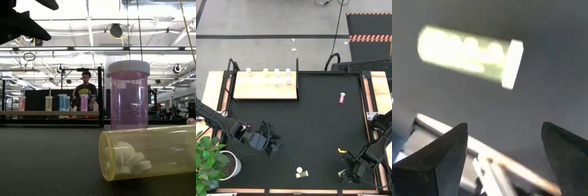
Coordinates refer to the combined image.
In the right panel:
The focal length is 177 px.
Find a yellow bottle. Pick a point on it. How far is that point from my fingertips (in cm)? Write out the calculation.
Where the fingertips would meet: pixel (504, 129), depth ≈ 10.9 cm
Yellow bottle: pixel (470, 54), depth ≈ 11.5 cm
Ahead = object depth - fingertip depth = 11.5 - 10.9 = 0.6 cm
Right of the fingertips ≈ -2.2 cm
Down from the fingertips ≈ -4.7 cm
Straight-line distance = √(ahead² + right² + down²) = √(0.6² + (-2.2)² + (-4.7)²) = 5.2 cm
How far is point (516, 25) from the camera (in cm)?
10.8
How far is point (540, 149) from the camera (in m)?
0.174
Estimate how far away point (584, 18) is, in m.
0.098
